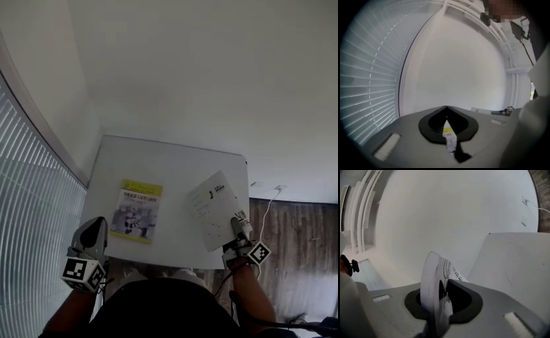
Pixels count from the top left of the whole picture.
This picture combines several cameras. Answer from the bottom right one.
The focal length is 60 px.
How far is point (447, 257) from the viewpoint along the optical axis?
45.9 centimetres

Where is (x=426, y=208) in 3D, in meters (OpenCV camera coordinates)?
(-0.141, -0.346, 0.357)

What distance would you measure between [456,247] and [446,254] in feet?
0.302

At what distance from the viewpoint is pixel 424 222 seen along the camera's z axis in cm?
39.9

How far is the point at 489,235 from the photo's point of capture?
32.5 cm

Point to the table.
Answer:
(521,265)

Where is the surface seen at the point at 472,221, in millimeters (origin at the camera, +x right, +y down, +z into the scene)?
(180, -210, 327)

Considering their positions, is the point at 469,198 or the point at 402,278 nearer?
the point at 469,198

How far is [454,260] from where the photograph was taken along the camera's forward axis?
452 millimetres

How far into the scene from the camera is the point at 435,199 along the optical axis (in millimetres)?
324

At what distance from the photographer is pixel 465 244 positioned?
39.0cm

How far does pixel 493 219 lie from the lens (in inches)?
11.19

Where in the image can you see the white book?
[431, 281]

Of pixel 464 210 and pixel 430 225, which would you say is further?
pixel 430 225

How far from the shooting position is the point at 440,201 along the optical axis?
32.3 cm

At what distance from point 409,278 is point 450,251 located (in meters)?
0.675

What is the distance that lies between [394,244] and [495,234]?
949mm

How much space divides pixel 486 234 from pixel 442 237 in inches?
11.79

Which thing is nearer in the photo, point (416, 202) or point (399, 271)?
point (416, 202)
